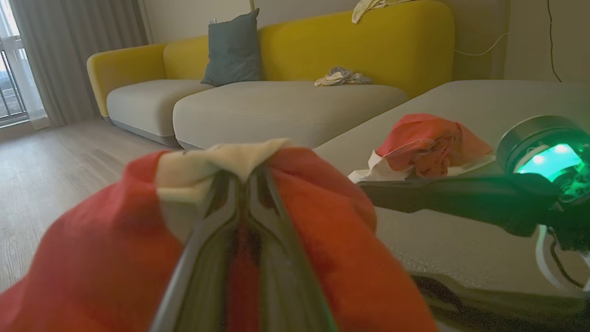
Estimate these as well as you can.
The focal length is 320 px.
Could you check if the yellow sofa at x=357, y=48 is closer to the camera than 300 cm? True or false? true
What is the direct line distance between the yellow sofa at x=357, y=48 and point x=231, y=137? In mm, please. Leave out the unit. 703
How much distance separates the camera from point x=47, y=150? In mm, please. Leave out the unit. 2148
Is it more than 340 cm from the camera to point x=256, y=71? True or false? false
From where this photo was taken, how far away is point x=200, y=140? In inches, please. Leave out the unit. 60.5
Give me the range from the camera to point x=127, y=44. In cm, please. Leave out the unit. 320.0
